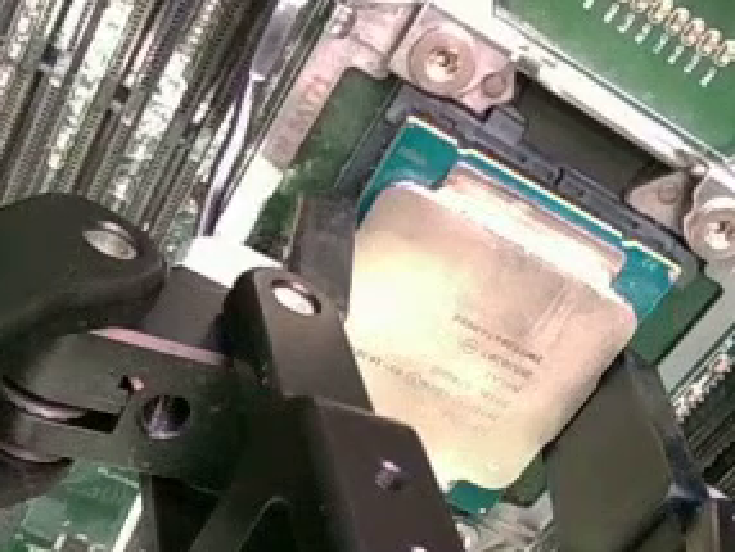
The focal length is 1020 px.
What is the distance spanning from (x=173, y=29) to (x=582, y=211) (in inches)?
2.38

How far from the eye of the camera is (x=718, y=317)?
155 millimetres

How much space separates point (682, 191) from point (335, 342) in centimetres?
6.5

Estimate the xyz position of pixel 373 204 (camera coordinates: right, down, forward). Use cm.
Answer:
(0.1, -0.9, 13.9)

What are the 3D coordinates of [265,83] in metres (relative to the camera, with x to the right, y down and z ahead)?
(-0.014, -0.026, 0.141)

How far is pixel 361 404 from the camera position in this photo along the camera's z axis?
98 millimetres

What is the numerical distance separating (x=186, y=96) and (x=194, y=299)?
4.0 cm

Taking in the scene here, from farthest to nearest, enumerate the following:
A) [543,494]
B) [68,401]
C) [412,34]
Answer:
[543,494] → [412,34] → [68,401]

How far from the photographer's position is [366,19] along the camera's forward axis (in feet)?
0.448

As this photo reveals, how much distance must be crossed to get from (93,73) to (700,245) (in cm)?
8.6

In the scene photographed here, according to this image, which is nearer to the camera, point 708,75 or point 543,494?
point 708,75

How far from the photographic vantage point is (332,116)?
14.3 cm

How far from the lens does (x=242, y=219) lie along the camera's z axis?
15.1 centimetres

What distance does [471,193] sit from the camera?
0.143 meters

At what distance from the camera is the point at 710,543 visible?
110 millimetres

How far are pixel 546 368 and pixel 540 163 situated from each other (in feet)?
0.097

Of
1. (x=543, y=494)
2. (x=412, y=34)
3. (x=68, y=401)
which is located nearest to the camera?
(x=68, y=401)

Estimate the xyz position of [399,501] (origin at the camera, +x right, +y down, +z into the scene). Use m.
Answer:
(0.003, 0.018, 0.081)

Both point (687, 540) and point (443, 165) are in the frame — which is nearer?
point (687, 540)

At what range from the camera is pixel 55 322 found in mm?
93

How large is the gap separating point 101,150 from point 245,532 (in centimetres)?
7.5

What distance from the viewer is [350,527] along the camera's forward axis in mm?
76
